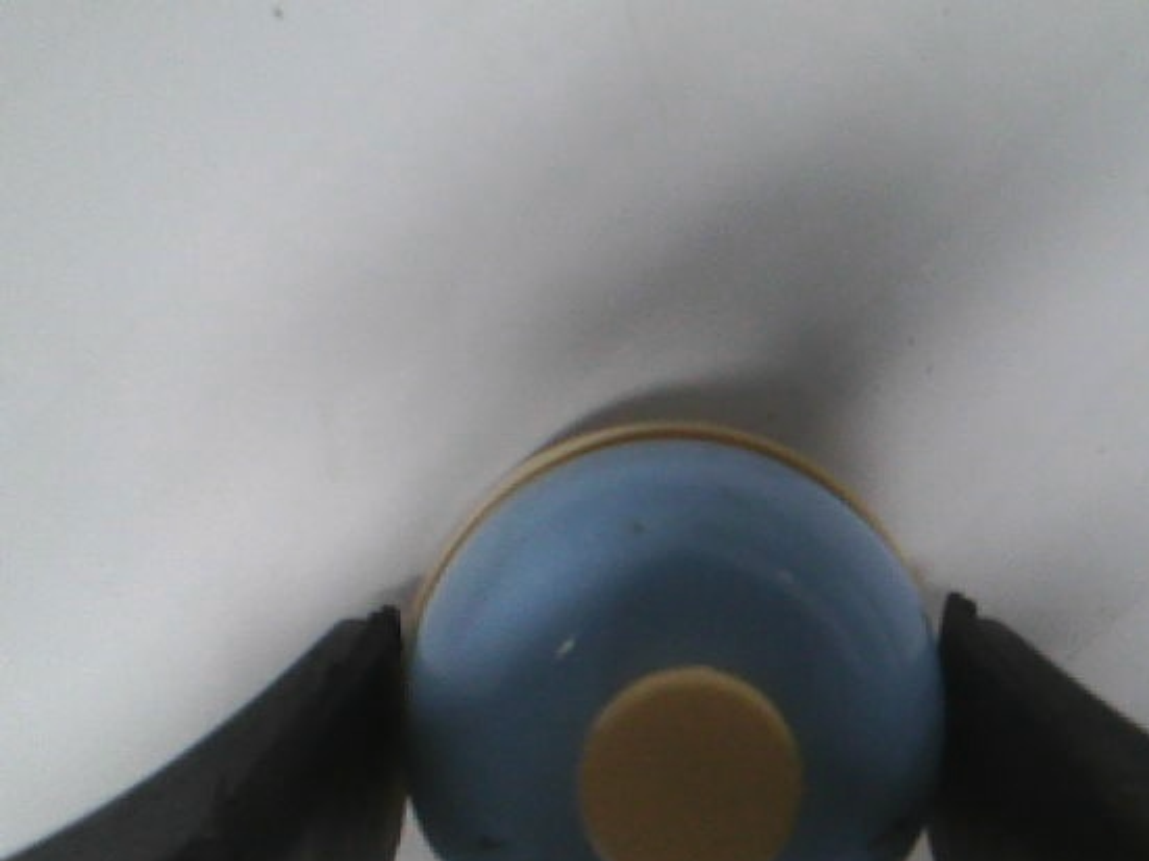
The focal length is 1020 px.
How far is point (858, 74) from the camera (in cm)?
13.6
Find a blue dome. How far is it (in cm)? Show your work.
Position in the image: (647, 551)
Opposite edges: (409, 709), (941, 709)
Size in the image = 941 - 409 = 532 px
Physical size ≈ 5.4 cm
Depth = focal length × physical size / size in the image = 1020 × 5.4 / 532 = 10.4 cm
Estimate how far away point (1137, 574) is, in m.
0.137
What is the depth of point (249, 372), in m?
0.132
